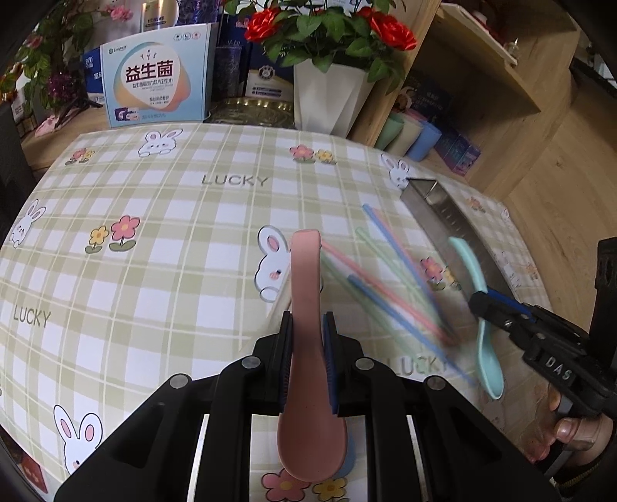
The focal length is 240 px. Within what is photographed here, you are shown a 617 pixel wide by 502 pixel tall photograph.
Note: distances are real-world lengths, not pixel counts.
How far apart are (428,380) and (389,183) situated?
397 mm

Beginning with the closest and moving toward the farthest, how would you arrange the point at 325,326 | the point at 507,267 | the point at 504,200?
the point at 325,326, the point at 507,267, the point at 504,200

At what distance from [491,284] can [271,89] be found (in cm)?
70.6

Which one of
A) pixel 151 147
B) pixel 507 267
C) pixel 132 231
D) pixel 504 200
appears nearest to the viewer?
pixel 132 231

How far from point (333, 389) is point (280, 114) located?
0.61m

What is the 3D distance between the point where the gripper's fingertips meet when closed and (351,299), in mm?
129

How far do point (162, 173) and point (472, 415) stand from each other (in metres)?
0.39

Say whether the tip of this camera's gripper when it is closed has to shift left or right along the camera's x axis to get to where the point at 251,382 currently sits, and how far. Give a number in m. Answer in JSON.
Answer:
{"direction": "left", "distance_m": 0.019}

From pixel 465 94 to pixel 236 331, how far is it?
0.96 m

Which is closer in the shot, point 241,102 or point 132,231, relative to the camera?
point 132,231

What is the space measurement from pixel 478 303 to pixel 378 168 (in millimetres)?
341

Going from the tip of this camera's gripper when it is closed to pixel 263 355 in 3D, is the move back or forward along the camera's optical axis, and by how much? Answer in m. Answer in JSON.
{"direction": "back", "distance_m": 0.042}

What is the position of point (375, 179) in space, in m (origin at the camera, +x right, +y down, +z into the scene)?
(0.123, -0.138, 0.397)

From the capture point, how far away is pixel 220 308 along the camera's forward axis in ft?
0.69

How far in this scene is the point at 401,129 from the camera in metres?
0.45

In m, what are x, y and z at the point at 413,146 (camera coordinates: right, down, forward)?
(0.283, -0.293, 0.537)

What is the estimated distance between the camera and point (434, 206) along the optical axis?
405 mm

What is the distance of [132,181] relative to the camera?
10.45 inches

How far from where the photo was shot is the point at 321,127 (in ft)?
1.43

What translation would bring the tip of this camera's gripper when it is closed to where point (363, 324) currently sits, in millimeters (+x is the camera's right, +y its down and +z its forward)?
(60, 35, 106)

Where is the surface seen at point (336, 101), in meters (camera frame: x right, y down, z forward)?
(0.054, -0.288, 0.371)

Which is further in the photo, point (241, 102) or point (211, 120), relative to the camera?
point (241, 102)

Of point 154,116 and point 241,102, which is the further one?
point 241,102

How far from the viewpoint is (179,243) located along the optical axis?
0.24 m

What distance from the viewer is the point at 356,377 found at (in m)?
0.07

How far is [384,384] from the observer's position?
6.8 cm

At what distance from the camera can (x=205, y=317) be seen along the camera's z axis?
20.1 centimetres
